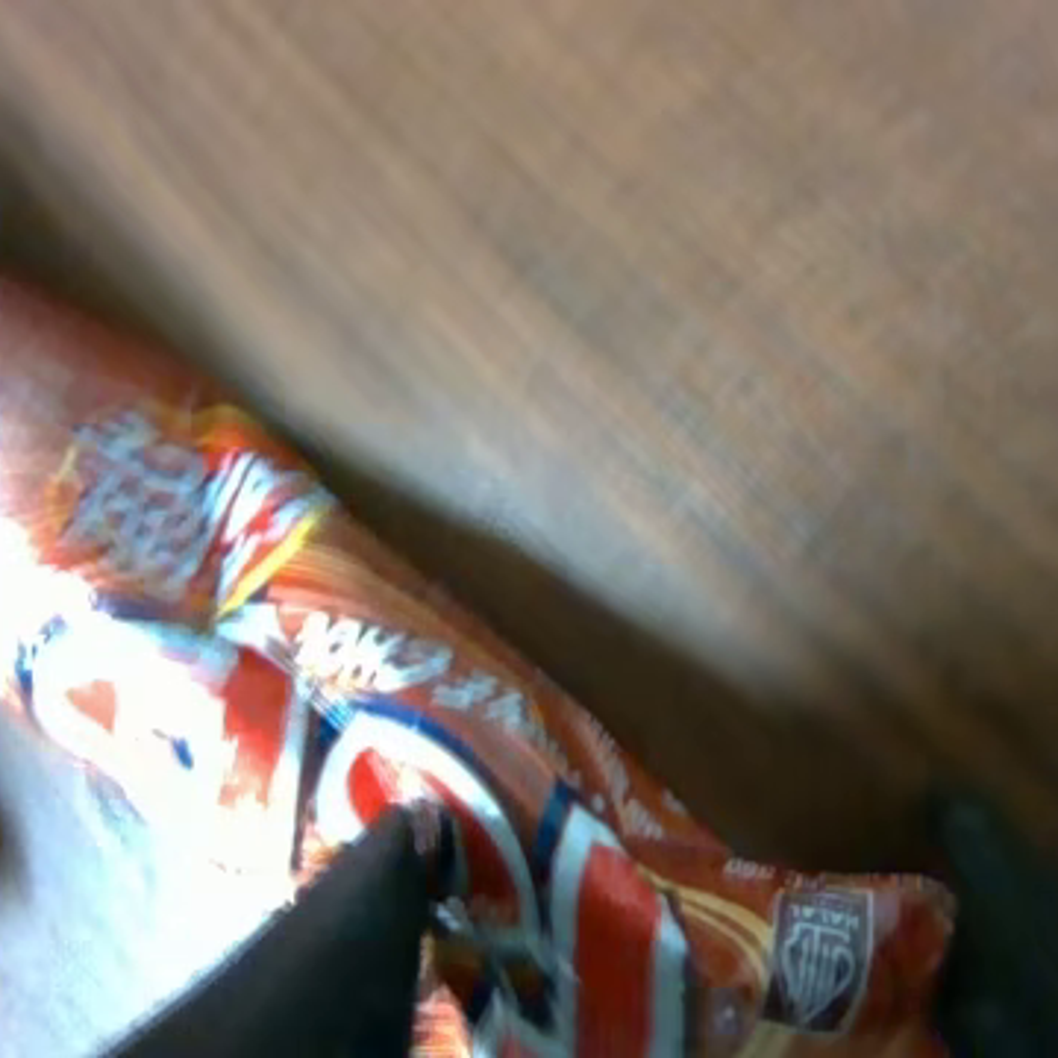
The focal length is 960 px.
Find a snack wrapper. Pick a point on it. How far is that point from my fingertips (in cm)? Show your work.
Where the fingertips would meet: pixel (650, 875), depth ≈ 9.5 cm
Snack wrapper: pixel (24, 501), depth ≈ 10.0 cm
Ahead = object depth − fingertip depth = 10.0 − 9.5 = 0.5 cm
Right of the fingertips ≈ -6.6 cm
Down from the fingertips ≈ -3.7 cm
Total distance = √(ahead² + right² + down²) = √(0.5² + (-6.6)² + (-3.7)²) = 7.6 cm
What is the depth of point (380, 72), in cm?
11.1
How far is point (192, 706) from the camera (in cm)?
9.3
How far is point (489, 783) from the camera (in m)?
0.09
